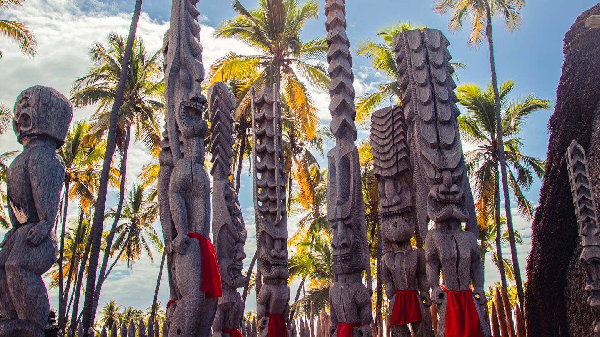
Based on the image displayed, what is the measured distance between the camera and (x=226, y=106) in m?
7.06

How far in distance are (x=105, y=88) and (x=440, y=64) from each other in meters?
19.3

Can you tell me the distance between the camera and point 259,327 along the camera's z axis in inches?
245

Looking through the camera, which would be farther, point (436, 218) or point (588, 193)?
point (588, 193)

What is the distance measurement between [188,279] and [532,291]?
865cm

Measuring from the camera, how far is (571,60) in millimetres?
10641

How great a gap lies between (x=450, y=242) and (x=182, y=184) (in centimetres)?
266

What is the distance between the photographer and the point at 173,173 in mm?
4188

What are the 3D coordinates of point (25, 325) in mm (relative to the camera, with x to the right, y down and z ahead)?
(-1952, 1122, 3244)

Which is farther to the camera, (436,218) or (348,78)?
(348,78)

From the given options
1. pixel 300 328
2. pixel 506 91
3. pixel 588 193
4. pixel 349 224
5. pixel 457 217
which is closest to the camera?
pixel 457 217

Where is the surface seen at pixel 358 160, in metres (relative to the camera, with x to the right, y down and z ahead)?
(0.75, -0.10, 5.87)

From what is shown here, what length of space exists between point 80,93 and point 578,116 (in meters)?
19.4

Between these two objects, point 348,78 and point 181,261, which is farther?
point 348,78

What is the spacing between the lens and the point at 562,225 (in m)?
9.58

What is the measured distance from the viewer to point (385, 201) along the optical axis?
6.20m

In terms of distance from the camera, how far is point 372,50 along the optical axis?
20844mm

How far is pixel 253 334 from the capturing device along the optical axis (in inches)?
329

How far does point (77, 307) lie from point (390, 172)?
16.5 metres

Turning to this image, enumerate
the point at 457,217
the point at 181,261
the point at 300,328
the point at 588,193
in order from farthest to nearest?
the point at 300,328
the point at 588,193
the point at 457,217
the point at 181,261

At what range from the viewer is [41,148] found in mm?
3652

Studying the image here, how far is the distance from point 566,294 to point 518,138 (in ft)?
41.5

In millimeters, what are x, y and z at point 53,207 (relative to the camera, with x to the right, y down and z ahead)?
(-1933, 305, 3570)
